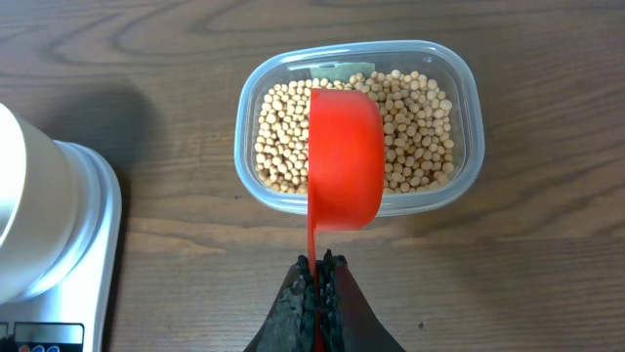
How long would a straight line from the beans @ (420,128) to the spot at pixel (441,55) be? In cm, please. About 5 centimetres
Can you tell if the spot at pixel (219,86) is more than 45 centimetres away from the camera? No
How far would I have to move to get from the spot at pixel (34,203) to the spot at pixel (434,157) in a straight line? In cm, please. About 27 centimetres
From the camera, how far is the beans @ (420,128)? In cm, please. About 22 centimetres
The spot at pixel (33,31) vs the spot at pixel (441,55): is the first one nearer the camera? No
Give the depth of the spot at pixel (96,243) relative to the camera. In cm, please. About 27 centimetres
